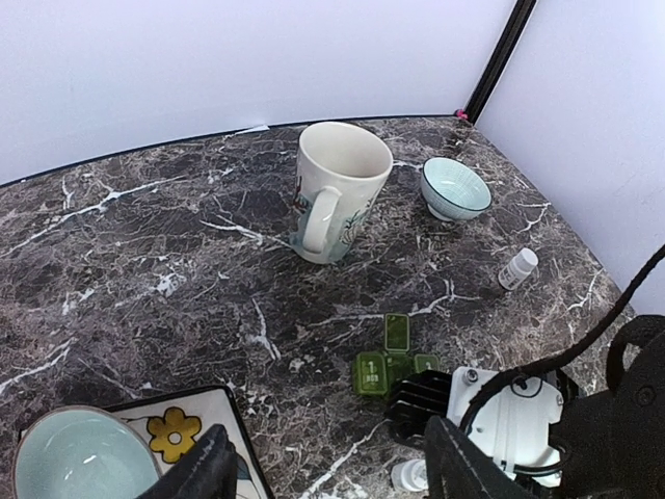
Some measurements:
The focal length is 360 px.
How far apart are the fingertips and the white bottle at pixel (523, 264)? Answer in cm. Return JSON.

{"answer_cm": 41.6}

